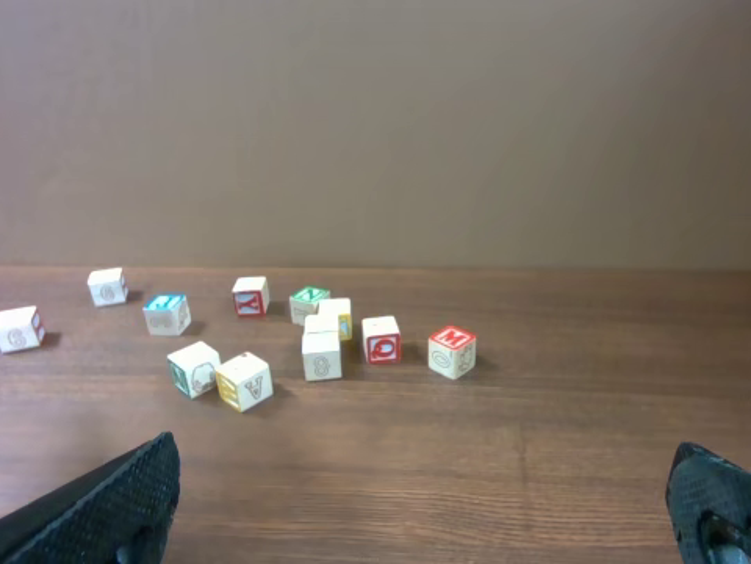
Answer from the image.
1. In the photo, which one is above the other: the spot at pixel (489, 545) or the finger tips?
The finger tips
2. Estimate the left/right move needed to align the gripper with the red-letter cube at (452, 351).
2.2 centimetres to the right
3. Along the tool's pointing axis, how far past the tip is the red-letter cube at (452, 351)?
About 28.2 centimetres
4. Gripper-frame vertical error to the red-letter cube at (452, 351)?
15.4 centimetres down
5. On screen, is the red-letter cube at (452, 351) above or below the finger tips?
Above
